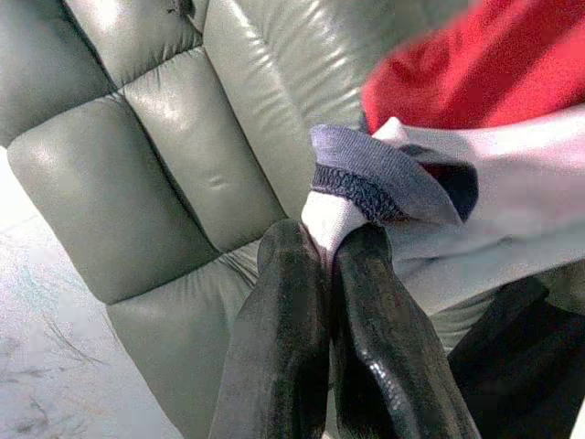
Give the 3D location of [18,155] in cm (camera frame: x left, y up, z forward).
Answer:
(71.5, 16.8, 94.0)

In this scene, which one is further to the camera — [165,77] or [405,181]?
[165,77]

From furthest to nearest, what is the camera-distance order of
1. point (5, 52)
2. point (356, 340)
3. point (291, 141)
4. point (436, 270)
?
point (5, 52)
point (291, 141)
point (436, 270)
point (356, 340)

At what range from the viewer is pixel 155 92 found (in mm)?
933

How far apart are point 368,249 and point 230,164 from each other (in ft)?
2.90

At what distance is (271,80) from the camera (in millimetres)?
684

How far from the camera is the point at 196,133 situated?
921 mm

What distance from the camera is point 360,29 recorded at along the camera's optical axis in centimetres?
50.3

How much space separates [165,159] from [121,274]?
33.1 cm

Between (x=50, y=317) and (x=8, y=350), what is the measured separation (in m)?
0.15

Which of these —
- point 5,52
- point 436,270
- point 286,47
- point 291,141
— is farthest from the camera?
point 5,52

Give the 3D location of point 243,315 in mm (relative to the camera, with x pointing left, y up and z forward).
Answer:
(9, -17, 66)

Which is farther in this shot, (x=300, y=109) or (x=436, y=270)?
(x=300, y=109)

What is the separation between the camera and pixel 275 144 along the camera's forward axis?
0.79m

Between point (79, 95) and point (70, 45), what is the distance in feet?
0.41

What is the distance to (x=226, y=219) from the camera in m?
0.98

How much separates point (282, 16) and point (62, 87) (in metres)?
0.68

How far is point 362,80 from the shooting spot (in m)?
0.52

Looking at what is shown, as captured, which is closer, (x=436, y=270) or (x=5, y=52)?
(x=436, y=270)

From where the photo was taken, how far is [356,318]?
62 millimetres

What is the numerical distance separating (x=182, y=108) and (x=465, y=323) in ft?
2.59

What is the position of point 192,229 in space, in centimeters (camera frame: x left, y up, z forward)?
(28.1, -2.6, 100.8)

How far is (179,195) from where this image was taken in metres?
1.00
